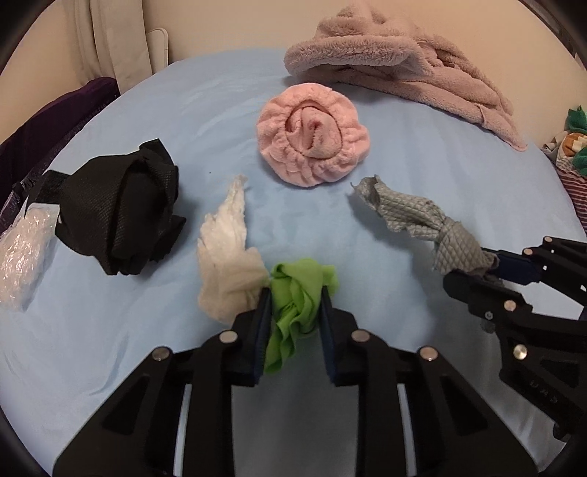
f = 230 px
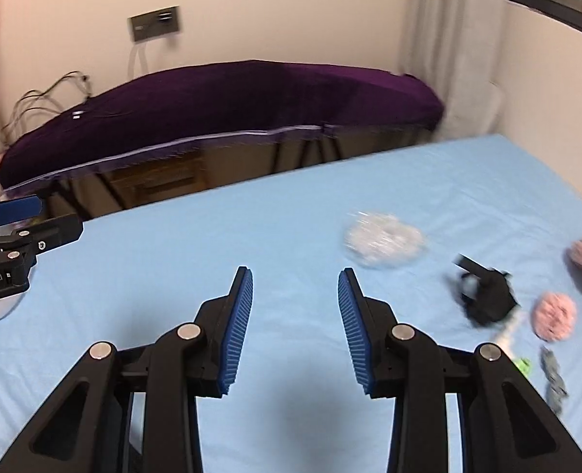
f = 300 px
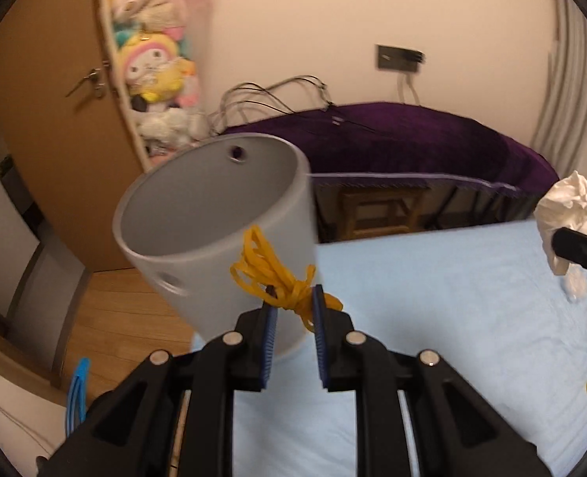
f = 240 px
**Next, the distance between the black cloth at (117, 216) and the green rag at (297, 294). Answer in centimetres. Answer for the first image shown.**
10.2 cm

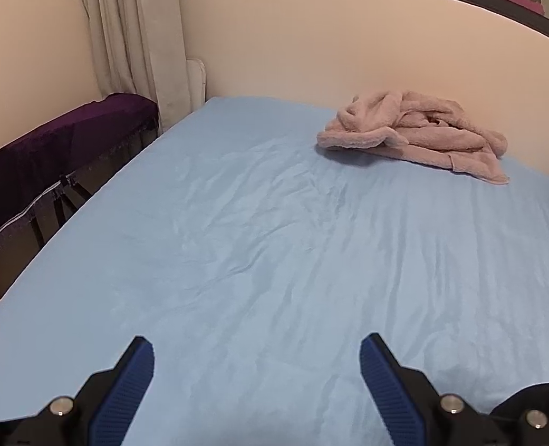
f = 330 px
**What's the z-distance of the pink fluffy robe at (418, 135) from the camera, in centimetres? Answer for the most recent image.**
81.8 cm

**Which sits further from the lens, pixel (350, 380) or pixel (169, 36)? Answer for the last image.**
Pixel (169, 36)

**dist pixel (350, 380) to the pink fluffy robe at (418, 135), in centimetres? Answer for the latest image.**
68.4 cm

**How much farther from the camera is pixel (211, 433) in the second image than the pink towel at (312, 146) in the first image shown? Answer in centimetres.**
18.6 cm

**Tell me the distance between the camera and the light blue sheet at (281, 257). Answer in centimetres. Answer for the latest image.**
58.9 cm

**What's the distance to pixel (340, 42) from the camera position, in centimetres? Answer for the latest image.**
94.3 cm

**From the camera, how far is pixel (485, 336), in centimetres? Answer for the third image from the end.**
39.0 cm

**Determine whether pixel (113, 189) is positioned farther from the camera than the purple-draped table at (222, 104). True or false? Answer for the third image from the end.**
True

